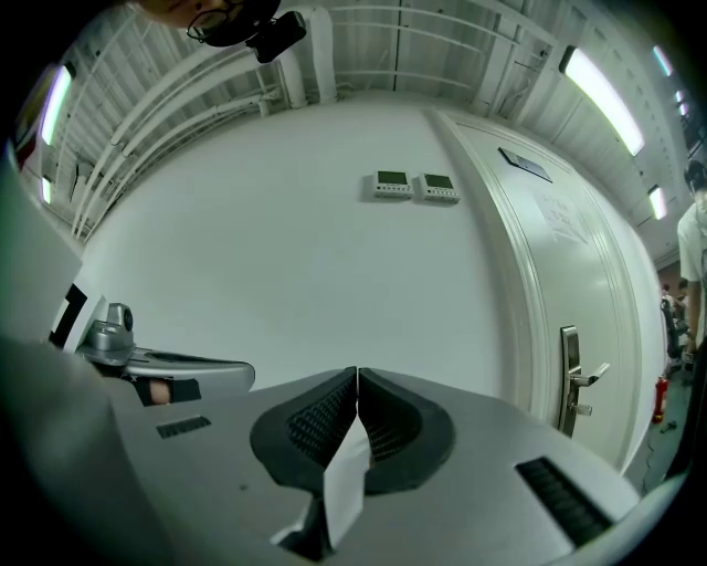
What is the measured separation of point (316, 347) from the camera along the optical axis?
0.792 feet

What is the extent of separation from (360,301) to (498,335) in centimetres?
25.5

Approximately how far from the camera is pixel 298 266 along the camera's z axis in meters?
0.29

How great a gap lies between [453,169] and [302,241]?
17.72 inches

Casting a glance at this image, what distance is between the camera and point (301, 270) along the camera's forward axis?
28.4 centimetres

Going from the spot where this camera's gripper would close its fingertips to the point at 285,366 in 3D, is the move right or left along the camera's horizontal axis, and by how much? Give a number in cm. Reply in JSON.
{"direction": "left", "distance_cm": 10.5}

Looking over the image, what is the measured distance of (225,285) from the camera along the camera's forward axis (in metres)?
0.28

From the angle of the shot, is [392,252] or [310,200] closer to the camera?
[392,252]

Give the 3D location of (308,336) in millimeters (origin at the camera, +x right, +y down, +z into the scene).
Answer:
(-76, 82, 247)

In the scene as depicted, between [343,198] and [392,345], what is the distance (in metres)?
0.31

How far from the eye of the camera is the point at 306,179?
0.37m

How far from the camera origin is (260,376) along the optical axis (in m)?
0.23

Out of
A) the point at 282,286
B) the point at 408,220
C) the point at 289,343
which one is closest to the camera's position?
the point at 289,343

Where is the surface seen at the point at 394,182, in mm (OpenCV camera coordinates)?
(85, -228, 337)

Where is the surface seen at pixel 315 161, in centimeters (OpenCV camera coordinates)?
(-11.6, -33.7, 39.1)

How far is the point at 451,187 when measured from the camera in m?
0.33

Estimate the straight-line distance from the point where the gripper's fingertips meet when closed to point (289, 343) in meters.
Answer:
0.17

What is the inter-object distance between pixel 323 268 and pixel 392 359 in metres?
0.19

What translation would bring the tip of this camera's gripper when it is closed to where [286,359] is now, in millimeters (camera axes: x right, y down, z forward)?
(-104, 66, 129)

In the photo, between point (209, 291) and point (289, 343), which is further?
point (209, 291)

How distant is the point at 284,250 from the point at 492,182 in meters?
0.57

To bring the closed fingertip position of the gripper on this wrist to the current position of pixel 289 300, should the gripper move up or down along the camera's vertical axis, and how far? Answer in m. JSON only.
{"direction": "up", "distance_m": 0.026}

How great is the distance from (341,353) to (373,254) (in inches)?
6.79

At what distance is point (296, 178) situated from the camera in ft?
1.21

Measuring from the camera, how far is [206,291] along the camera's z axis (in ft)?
0.92

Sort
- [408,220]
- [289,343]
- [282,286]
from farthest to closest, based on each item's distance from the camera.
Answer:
[408,220], [282,286], [289,343]

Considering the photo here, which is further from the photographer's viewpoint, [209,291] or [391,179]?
[391,179]
